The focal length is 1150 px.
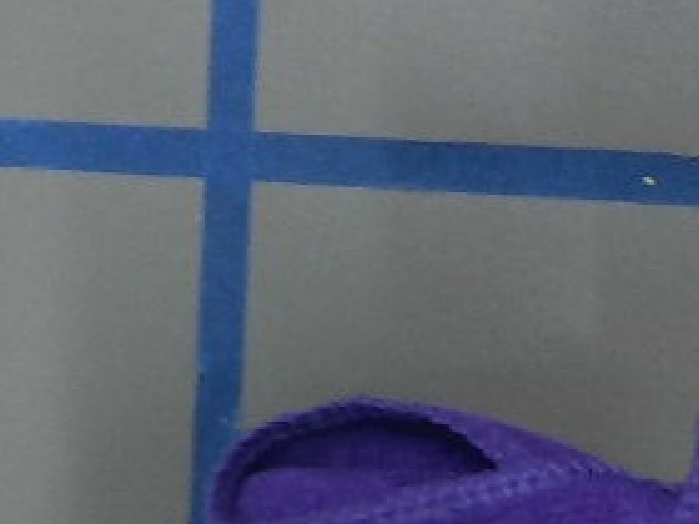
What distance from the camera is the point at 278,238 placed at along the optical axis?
0.236 meters

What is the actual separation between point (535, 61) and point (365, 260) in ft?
0.170

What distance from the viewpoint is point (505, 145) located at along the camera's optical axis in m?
0.222

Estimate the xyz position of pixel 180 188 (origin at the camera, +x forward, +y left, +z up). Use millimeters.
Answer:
(240, 34, 15)

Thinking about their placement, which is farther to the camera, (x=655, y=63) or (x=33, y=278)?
(x=33, y=278)

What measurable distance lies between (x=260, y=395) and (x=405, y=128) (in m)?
0.062

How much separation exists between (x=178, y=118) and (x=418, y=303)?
0.202 ft

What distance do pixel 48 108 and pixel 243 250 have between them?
0.167 ft

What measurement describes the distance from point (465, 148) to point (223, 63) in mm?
52

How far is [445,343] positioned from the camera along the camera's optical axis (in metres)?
0.229

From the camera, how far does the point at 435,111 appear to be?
0.737ft

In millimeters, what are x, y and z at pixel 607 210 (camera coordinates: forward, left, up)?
(218, -50, 10)

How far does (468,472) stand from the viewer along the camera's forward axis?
216 mm

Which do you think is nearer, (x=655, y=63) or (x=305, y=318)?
(x=655, y=63)

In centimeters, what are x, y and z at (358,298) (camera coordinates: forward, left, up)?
(23.3, -0.2, -0.7)

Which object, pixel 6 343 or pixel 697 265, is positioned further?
pixel 6 343

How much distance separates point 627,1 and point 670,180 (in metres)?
0.035

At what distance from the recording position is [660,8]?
21.2cm

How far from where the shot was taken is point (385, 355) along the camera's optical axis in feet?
0.762

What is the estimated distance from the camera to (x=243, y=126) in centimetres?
23.5

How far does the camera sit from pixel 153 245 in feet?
0.796
